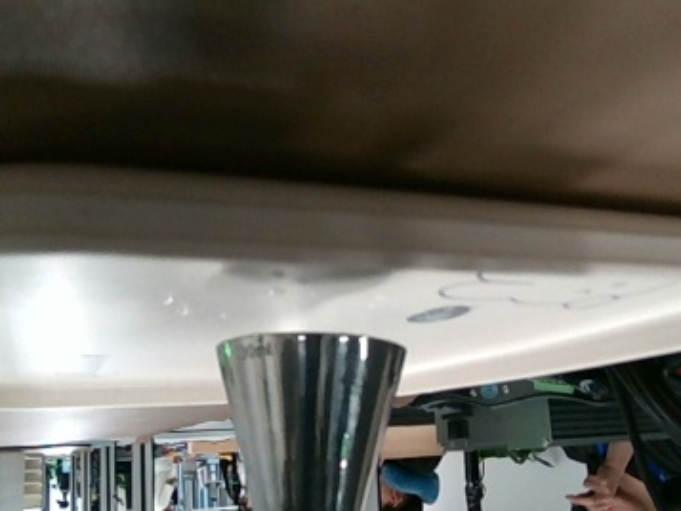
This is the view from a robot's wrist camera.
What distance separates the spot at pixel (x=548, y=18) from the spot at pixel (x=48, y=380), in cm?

31.5 cm

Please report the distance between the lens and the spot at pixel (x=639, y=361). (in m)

0.297 m

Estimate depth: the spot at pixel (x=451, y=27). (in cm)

7.7 cm

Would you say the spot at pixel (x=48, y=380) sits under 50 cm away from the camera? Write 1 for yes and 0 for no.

1

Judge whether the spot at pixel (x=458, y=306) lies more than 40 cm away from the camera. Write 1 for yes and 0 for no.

0

